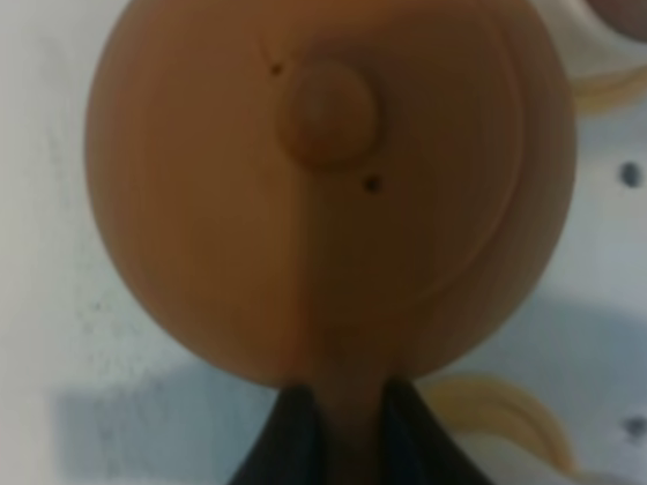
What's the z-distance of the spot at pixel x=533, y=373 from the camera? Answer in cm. roughly 20.2 centimeters
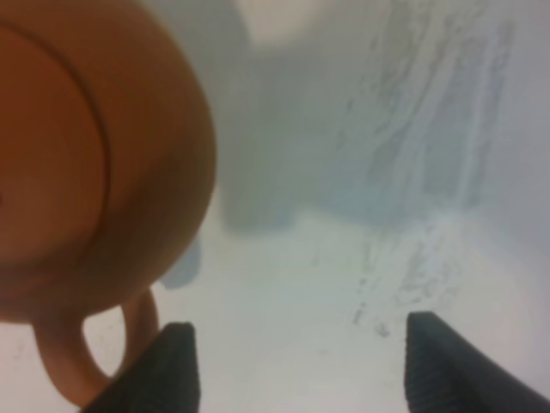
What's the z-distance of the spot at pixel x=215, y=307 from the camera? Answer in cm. roughly 19.0 centimeters
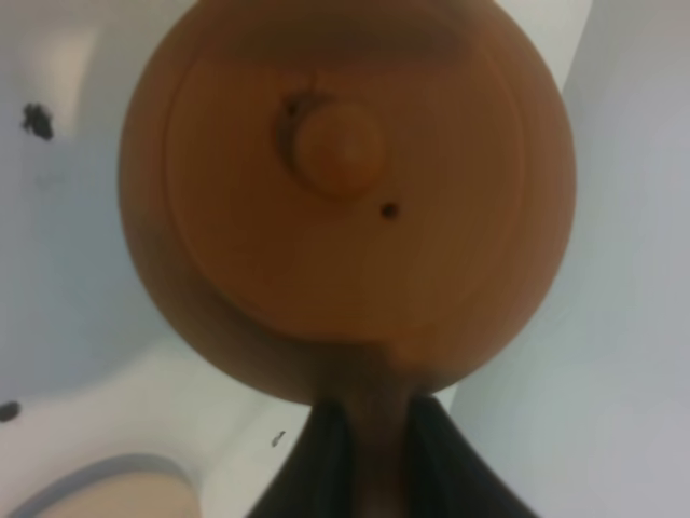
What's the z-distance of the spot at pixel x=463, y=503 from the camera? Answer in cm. roughly 8.2 centimeters
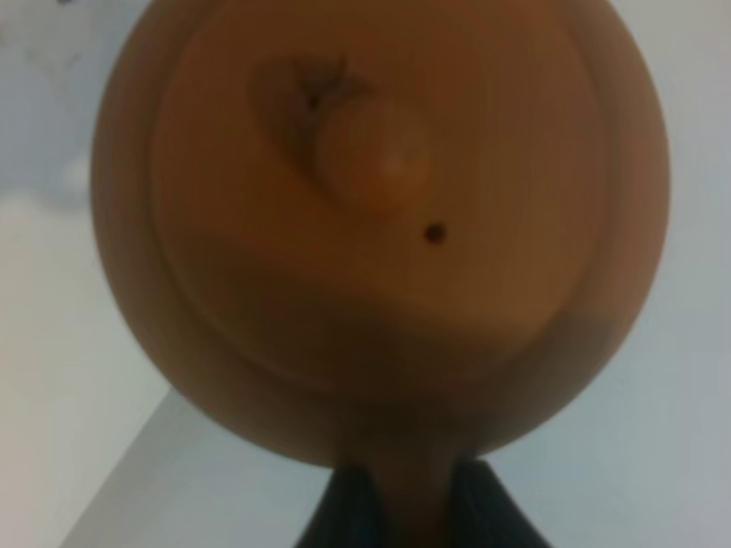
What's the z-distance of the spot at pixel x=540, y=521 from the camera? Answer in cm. roughly 42.6 centimeters
